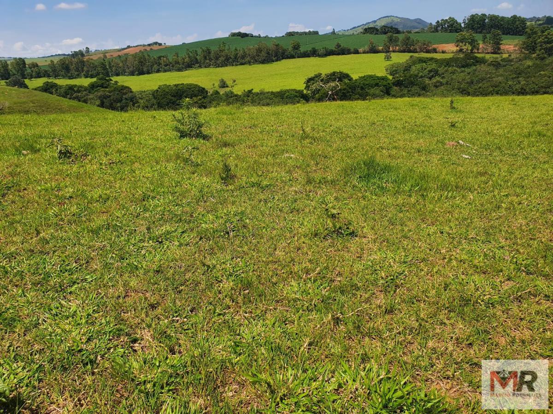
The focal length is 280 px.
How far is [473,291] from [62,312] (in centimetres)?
441

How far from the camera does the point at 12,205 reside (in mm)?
4820

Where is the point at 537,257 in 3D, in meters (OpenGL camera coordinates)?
(3.47, -0.67, -3.74)

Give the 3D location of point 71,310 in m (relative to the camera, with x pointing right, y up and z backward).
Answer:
(-2.09, -1.06, -2.87)

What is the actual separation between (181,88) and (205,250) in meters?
69.7

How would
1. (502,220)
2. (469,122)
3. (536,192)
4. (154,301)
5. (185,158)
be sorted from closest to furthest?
(154,301)
(502,220)
(536,192)
(185,158)
(469,122)

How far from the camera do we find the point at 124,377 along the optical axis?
89.7 inches

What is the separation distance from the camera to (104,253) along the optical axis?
3801mm

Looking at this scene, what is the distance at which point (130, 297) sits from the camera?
311cm

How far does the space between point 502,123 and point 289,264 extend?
1368cm

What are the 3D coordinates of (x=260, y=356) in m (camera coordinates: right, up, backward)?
(-0.14, -1.31, -2.46)

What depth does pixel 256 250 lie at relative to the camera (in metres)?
3.97

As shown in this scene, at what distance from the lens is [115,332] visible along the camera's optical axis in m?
2.68

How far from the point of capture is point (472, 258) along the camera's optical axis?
374 cm

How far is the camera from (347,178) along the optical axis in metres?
6.36

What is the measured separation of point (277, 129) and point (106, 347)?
994 cm

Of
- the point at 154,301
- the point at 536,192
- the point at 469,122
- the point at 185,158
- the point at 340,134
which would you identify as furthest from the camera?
the point at 469,122

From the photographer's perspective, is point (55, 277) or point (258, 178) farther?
point (258, 178)

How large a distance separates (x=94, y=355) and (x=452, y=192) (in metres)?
6.20

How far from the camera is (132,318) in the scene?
2846mm

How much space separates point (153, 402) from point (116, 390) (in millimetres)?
348

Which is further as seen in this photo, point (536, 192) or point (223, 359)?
point (536, 192)

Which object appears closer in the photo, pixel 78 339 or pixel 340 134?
pixel 78 339
